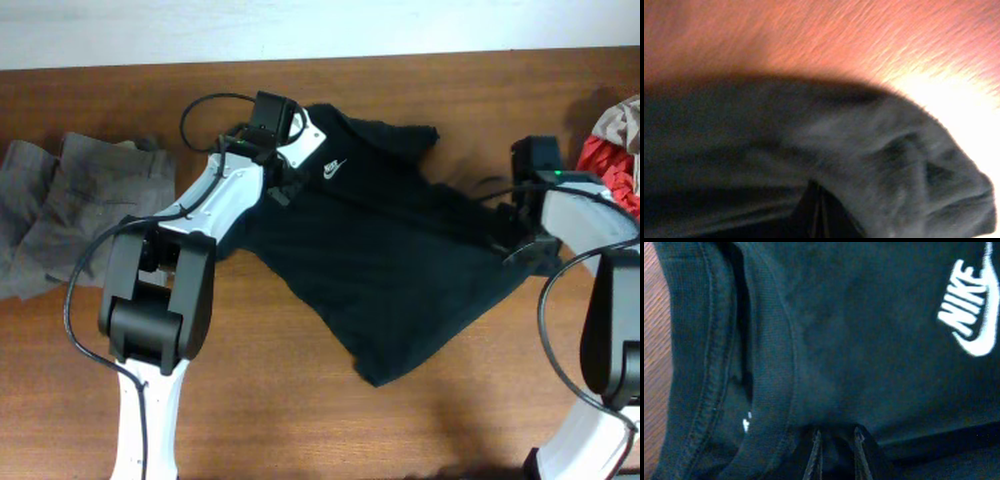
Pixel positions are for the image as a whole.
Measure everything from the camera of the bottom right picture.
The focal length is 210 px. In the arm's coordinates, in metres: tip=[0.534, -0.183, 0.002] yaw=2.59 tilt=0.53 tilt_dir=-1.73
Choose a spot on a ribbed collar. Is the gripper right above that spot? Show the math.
Ribbed collar: at (770, 374)
Going straight down, the gripper lands at: (844, 428)
Gap right in the image ≈ -0.038 m
Gap up in the image ≈ 0.027 m
Image right, in the arm's axes = (cos(yaw), sin(yaw)) = (cos(2.59), sin(2.59)) = (-0.852, 0.524)
Image up, in the arm's axes = (-sin(yaw), cos(yaw)) = (-0.524, -0.852)
Move = gap right × image right + gap up × image up = -0.038 × (-0.852, 0.524) + 0.027 × (-0.524, -0.852) = (0.018, -0.043) m
New position = tip + move = (0.534, -0.183) + (0.018, -0.043) = (0.552, -0.226) m
Distance to move = √(0.018² + (-0.043)²) = 0.047 m
Lined up (within 0.02 m)? 0.047 ≥ 0.02, so no
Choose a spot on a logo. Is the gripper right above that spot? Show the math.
Logo: at (971, 308)
Going straight down, the gripper lands at: (844, 428)
Gap right in the image ≈ 0.062 m
Gap up in the image ≈ 0.060 m
Image right, in the arm's axes = (cos(yaw), sin(yaw)) = (cos(2.59), sin(2.59)) = (-0.852, 0.524)
Image up, in the arm's axes = (-sin(yaw), cos(yaw)) = (-0.524, -0.852)
Move = gap right × image right + gap up × image up = 0.062 × (-0.852, 0.524) + 0.060 × (-0.524, -0.852) = (-0.084, -0.019) m
New position = tip + move = (0.534, -0.183) + (-0.084, -0.019) = (0.450, -0.202) m
Distance to move = √((-0.084)² + (-0.019)²) = 0.086 m
Lined up (within 0.02 m)? 0.086 ≥ 0.02, so no
